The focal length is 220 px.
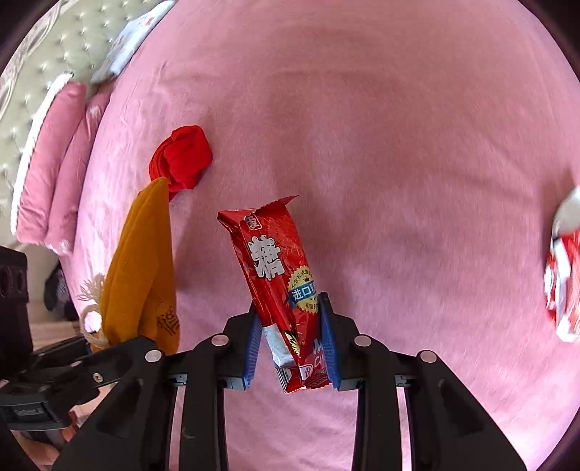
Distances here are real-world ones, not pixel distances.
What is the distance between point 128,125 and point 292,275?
46.7 cm

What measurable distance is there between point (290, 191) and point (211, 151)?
0.09m

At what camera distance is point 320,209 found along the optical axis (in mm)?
133

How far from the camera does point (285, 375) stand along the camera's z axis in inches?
4.03

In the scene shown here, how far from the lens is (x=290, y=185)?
0.14 meters

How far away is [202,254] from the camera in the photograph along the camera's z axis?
17.9cm

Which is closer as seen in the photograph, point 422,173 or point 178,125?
point 422,173

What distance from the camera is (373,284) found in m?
0.12

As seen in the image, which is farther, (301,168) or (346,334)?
(301,168)

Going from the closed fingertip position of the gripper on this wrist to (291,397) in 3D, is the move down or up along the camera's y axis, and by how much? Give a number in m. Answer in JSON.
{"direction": "down", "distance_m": 0.080}

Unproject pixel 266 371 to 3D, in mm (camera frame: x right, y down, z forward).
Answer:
(-17, 98, 149)

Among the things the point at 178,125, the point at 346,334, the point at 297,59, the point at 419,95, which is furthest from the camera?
the point at 178,125

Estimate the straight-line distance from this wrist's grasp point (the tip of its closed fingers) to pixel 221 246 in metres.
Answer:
0.07

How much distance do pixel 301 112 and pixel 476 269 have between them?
0.501 feet

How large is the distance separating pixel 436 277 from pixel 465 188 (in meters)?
0.05

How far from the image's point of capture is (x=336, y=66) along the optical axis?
0.13 metres

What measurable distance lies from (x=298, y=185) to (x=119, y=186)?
0.36 meters

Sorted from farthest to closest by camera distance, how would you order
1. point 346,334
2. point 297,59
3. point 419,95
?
point 297,59 → point 419,95 → point 346,334

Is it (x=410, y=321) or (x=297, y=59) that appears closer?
(x=410, y=321)

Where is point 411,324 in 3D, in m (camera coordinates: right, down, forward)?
(0.070, 0.046, 0.106)

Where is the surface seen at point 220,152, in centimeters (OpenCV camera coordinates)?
(-5.9, -7.8, 17.5)

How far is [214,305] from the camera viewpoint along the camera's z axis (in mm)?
173

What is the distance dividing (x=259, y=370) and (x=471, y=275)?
0.524 feet

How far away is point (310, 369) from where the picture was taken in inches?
3.82

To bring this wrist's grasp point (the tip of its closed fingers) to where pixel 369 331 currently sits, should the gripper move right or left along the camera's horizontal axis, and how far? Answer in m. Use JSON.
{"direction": "right", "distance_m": 0.046}

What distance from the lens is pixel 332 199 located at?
130 millimetres

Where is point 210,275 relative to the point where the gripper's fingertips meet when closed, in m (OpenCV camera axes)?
(-0.065, -0.010, 0.046)
